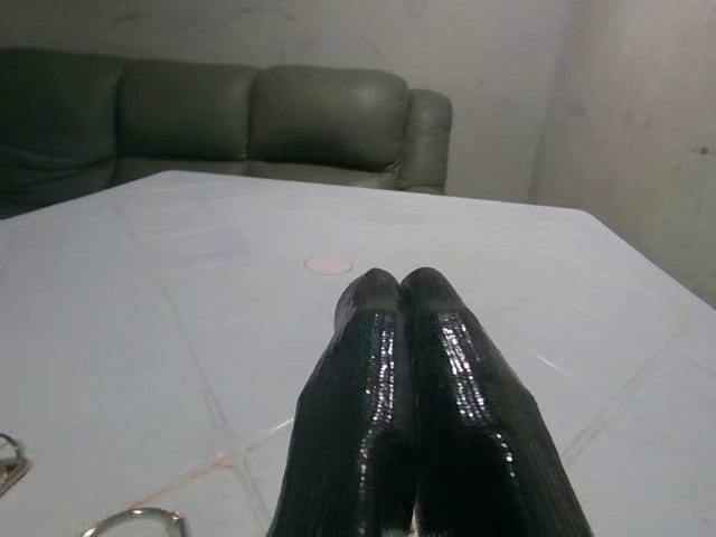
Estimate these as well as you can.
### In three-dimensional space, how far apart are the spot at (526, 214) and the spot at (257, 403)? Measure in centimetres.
64.7

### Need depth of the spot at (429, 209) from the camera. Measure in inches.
31.3

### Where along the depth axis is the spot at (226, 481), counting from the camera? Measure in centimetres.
21.1

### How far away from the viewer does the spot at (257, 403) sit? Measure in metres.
0.266

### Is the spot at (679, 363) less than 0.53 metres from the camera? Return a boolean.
True

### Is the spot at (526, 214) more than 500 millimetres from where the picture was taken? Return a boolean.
True

